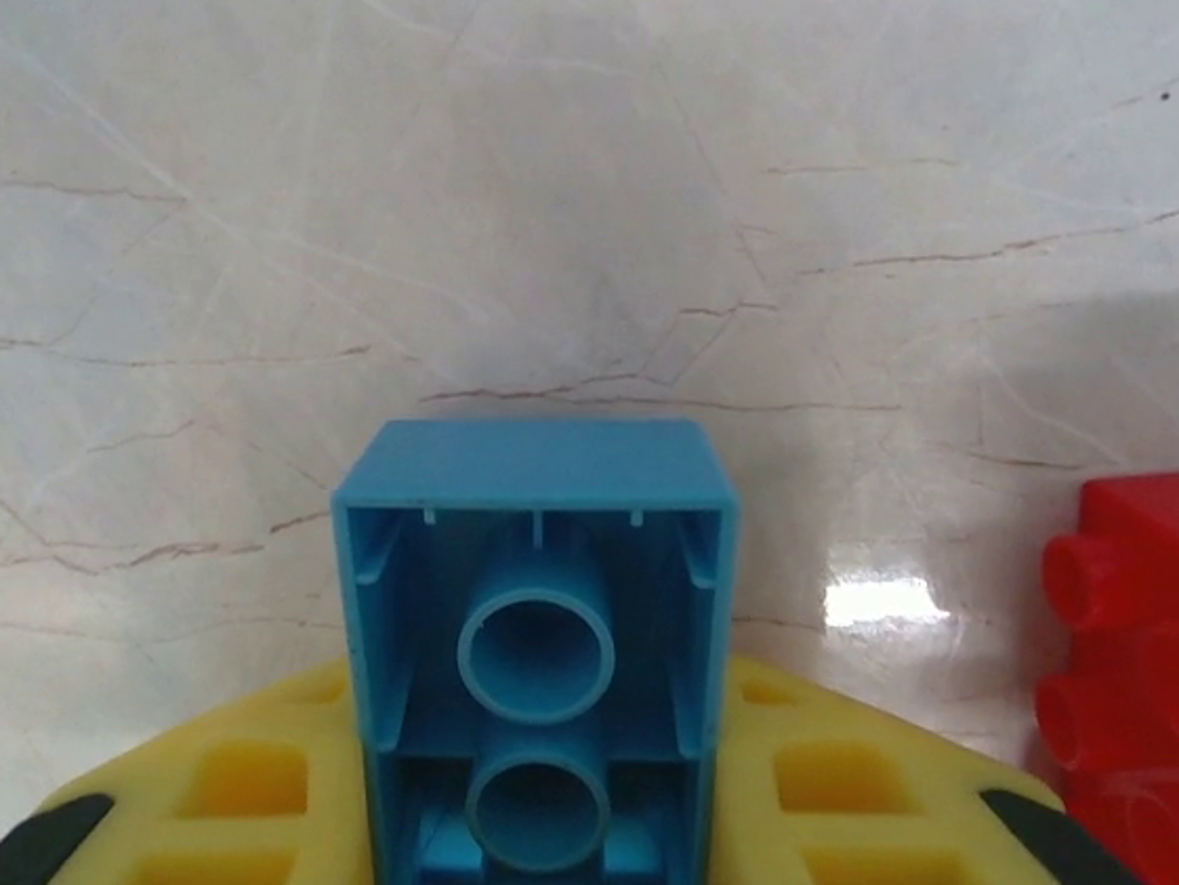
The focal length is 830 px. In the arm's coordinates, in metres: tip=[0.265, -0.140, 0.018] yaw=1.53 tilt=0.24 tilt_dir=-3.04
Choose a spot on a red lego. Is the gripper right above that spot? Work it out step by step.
Red lego: pixel (1129, 719)
Where the gripper would land: (543, 704)
Offset right in the picture ≈ 0.057 m
Offset up in the picture ≈ 0.007 m
Picture right, in the arm's axes = (cos(yaw), sin(yaw)) = (cos(1.53), sin(1.53)) = (0.041, 0.999)
Picture up, in the arm's axes = (-sin(yaw), cos(yaw)) = (-0.999, 0.041)
Move = offset right × picture right + offset up × picture up = 0.057 × (0.041, 0.999) + 0.007 × (-0.999, 0.041) = (-0.005, 0.057) m
Target = tip + move = (0.265, -0.140) + (-0.005, 0.057) = (0.260, -0.083) m
Distance to move = √((-0.005)² + 0.057²) = 0.057 m
Lined up (within 0.02 m)? 0.057 ≥ 0.02, so no
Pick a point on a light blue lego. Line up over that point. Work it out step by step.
Light blue lego: pixel (536, 568)
Where the gripper would land: (543, 704)
Offset right in the picture ≈ 0.000 m
Offset up in the picture ≈ 0.026 m
Picture right, in the arm's axes = (cos(yaw), sin(yaw)) = (cos(1.53), sin(1.53)) = (0.041, 0.999)
Picture up, in the arm's axes = (-sin(yaw), cos(yaw)) = (-0.999, 0.041)
Move = offset right × picture right + offset up × picture up = 0.000 × (0.041, 0.999) + 0.026 × (-0.999, 0.041) = (-0.026, 0.001) m
Target = tip + move = (0.265, -0.140) + (-0.026, 0.001) = (0.239, -0.139) m
Distance to move = √((-0.026)² + 0.001²) = 0.026 m
Lined up before the move (within 0.02 m)? 0.026 ≥ 0.02, so no
